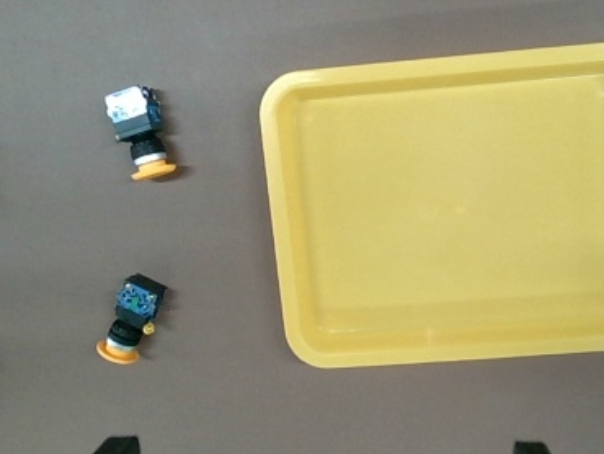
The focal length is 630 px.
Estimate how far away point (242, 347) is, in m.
0.608
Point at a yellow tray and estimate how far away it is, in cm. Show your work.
Location: (464, 203)
Endpoints: (455, 58), (479, 358)
Size in the image = √((479 − 455)² + (358 − 58)²) = 301 px
Real size ≈ 26.1 cm
Distance from the camera = focal length × real size / size in the image = 630 × 26.1 / 301 = 54.6 cm
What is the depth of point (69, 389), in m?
0.628
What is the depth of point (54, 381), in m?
0.628
